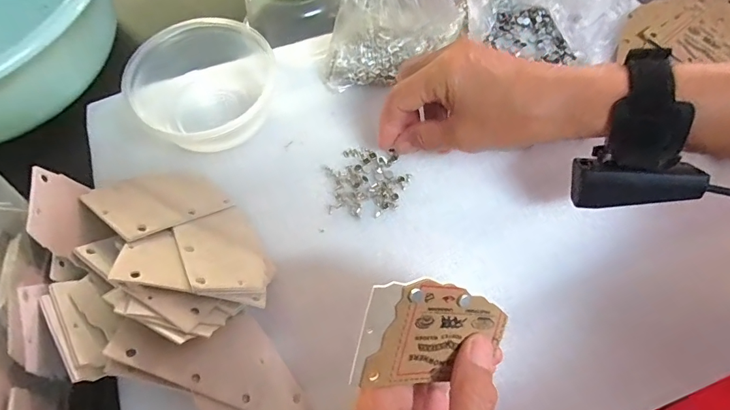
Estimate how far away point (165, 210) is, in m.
0.292
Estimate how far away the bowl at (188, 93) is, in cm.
33.7
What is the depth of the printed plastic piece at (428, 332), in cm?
21.4
